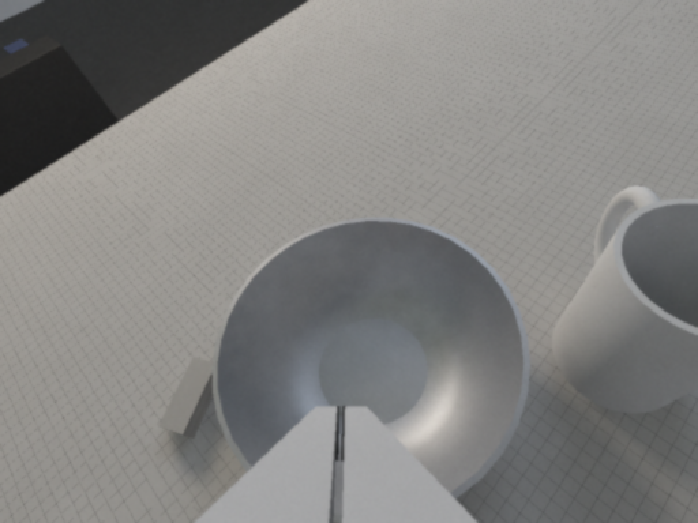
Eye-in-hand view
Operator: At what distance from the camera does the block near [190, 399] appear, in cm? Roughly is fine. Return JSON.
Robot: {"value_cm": 26}
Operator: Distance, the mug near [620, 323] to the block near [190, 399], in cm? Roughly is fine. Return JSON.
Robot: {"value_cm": 25}
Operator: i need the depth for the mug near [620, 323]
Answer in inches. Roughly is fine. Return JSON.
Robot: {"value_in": 7}
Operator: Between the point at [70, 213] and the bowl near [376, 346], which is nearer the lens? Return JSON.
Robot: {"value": "bowl near [376, 346]"}
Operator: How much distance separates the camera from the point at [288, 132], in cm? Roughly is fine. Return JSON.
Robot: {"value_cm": 42}
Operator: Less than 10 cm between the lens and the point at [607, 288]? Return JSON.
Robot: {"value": false}
